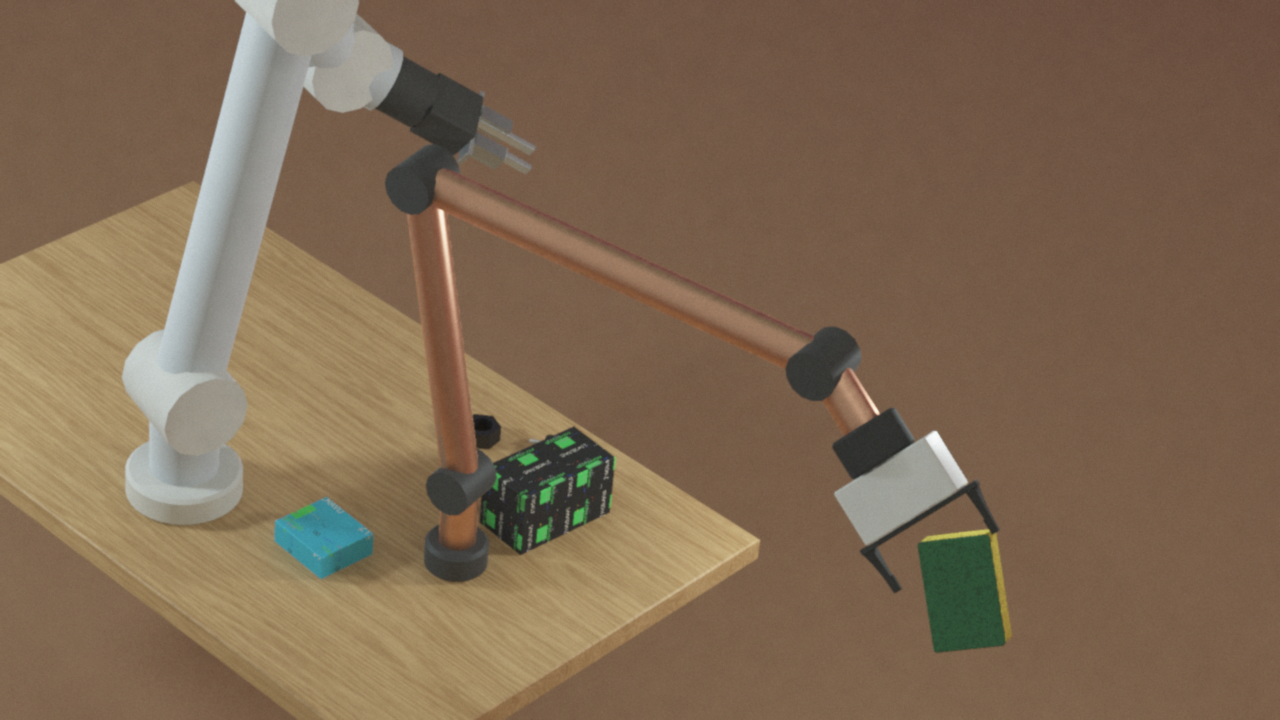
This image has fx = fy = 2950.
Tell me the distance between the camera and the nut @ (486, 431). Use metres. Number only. 3.36
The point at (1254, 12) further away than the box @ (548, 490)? Yes
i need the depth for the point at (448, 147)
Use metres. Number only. 3.23
